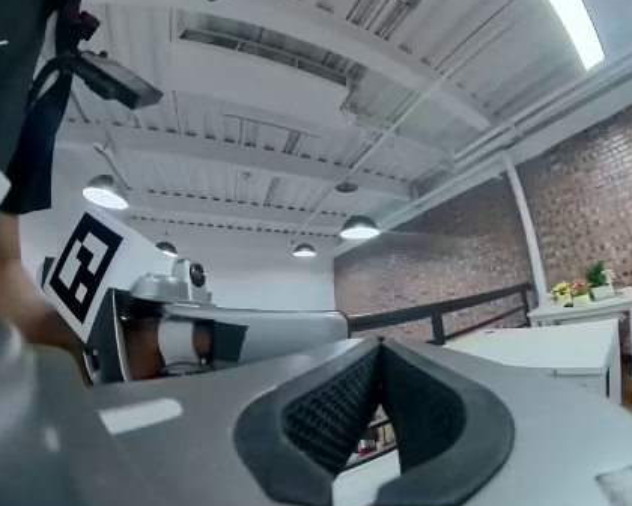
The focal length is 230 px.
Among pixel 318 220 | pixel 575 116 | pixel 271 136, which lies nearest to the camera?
pixel 575 116

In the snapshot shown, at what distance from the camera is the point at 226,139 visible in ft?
8.27

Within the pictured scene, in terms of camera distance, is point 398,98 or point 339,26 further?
point 398,98

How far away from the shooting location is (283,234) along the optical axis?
5.28 metres

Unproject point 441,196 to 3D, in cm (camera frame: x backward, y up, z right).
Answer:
(-262.7, 74.5, 163.6)

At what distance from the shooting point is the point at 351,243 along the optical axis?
15.834 feet

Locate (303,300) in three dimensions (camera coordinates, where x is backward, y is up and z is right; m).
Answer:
(-5.092, -1.032, -0.294)

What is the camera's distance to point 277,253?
5202mm

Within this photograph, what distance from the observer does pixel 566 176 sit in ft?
3.74

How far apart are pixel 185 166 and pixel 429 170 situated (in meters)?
3.46

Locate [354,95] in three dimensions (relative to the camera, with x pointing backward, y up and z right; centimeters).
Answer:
(-172.7, 138.4, 26.9)

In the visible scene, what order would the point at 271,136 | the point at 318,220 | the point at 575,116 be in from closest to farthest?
1. the point at 575,116
2. the point at 271,136
3. the point at 318,220

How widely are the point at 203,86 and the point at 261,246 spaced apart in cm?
383.1

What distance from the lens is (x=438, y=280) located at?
2.69 m

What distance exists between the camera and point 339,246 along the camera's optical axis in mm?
5266

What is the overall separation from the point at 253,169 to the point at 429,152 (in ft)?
6.66

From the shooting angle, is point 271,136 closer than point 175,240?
Yes

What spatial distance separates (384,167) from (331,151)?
746 mm

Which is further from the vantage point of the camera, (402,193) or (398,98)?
(402,193)

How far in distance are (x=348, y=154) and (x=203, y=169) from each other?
82.46 inches

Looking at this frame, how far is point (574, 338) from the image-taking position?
1.590 feet

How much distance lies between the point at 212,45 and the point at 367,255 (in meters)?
3.95

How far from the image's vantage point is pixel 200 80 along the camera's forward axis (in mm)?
1447
